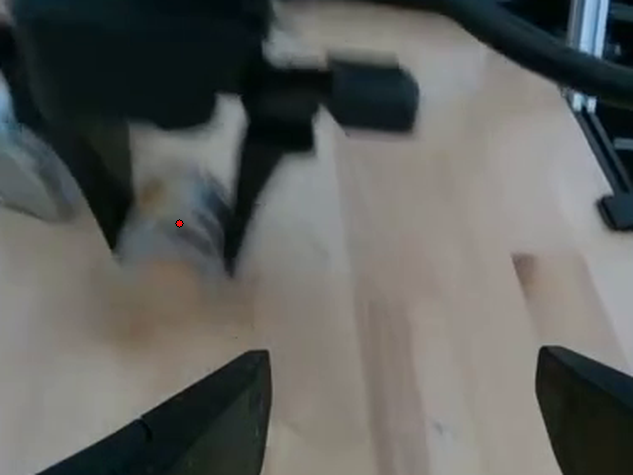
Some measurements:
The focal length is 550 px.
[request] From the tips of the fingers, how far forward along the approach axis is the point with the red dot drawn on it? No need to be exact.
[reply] 116mm ahead.
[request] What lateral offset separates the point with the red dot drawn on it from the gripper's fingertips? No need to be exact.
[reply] My estimate is 79mm left.
